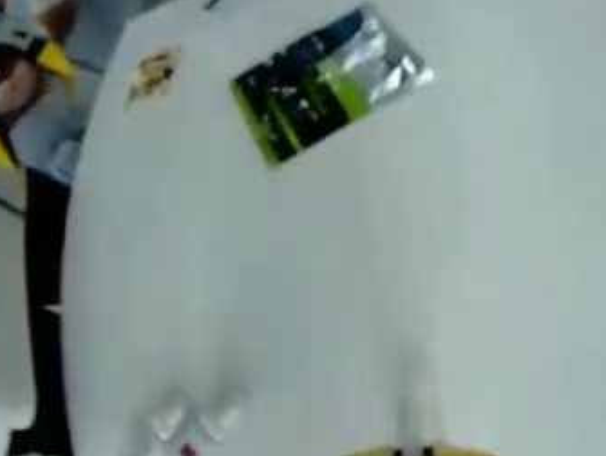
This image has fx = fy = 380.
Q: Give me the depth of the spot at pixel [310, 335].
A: 27.8 centimeters
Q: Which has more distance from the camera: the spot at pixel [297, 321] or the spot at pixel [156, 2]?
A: the spot at pixel [156, 2]
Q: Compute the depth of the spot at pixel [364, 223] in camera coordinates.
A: 28.3 centimeters
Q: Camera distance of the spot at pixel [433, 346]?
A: 24.8 centimeters
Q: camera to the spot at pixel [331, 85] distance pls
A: 31.8 centimeters
